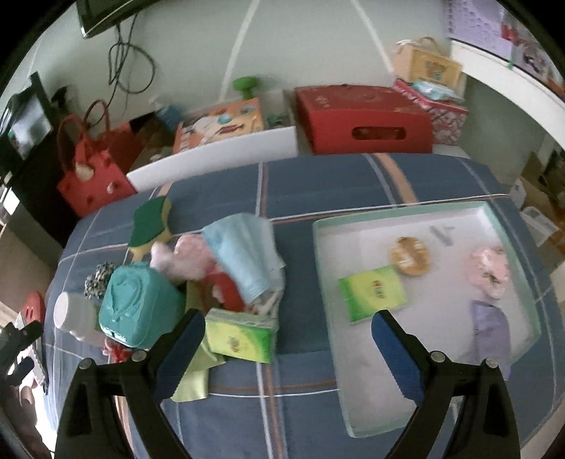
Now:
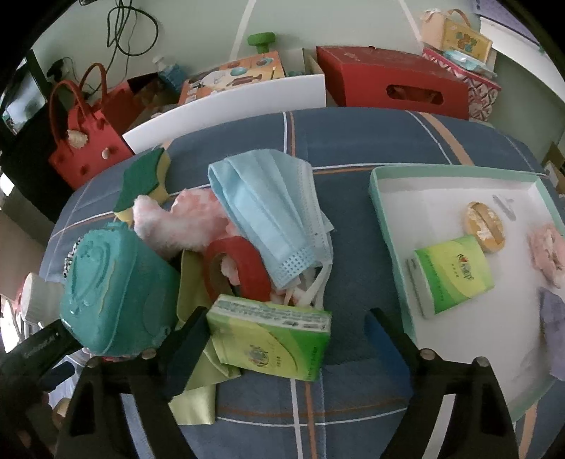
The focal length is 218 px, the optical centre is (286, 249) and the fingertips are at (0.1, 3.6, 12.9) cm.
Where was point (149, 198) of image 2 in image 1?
[162, 244]
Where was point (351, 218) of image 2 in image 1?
[303, 254]
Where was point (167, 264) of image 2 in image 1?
[176, 289]
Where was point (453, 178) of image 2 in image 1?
[388, 219]
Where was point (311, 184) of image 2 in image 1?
[270, 237]
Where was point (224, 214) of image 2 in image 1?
[213, 258]
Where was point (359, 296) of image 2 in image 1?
[303, 308]
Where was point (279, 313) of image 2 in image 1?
[244, 317]
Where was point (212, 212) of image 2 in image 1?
[206, 254]
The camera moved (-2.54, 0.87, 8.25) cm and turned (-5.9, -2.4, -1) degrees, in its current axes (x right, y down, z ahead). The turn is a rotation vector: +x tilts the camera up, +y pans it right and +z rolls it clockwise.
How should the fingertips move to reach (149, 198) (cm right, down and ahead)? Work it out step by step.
Same point in image 1: (162, 244)
Lens distortion: too large to triangulate
Depth ≈ 13.8 cm
Right of the camera ≈ -10.4 cm
Down from the camera ≈ -3.8 cm
Offset = (right, down, depth) - fingertips = (-10.4, -3.8, 13.8) - (0.1, 3.6, 12.9) = (-10.5, -7.4, 0.9) cm
Would the fingertips close on that exact spot? no
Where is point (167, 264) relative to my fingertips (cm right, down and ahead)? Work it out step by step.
Same point in image 1: (176, 289)
Lens distortion: too large to triangulate
Depth ≈ 13.8 cm
Right of the camera ≈ -8.5 cm
Down from the camera ≈ 1.1 cm
Offset = (right, down, depth) - fingertips = (-8.5, 1.1, 13.8) - (0.1, 3.6, 12.9) = (-8.6, -2.5, 0.9) cm
Would the fingertips close on that exact spot? no
